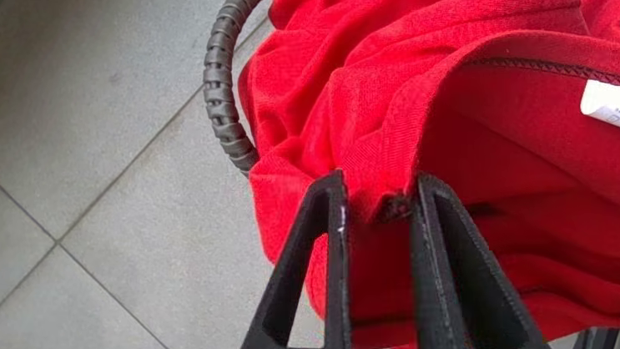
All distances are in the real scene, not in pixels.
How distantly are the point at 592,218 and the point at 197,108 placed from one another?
536mm

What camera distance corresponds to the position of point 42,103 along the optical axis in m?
0.700

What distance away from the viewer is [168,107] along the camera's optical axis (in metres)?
0.665

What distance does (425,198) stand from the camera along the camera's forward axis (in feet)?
0.398

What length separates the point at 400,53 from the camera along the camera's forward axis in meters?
0.172

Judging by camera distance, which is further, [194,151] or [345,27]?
[194,151]

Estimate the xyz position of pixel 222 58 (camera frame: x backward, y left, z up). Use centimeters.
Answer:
(-23.7, 3.7, 4.9)

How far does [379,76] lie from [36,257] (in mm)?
766

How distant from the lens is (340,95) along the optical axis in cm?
16.5

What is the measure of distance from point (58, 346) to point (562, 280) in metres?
0.835

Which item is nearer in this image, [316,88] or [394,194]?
[394,194]

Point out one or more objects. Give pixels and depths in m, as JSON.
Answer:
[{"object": "crumpled red short-sleeved T-shirt", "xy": [504, 119], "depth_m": 0.166}]

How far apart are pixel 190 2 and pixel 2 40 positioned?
0.821ft

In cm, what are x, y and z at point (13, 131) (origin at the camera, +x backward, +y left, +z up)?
(-72.1, 38.4, 5.5)

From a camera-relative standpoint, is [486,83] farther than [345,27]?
No

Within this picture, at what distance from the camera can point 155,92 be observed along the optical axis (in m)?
0.662

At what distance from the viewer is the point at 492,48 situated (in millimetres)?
151

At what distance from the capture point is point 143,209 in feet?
2.367
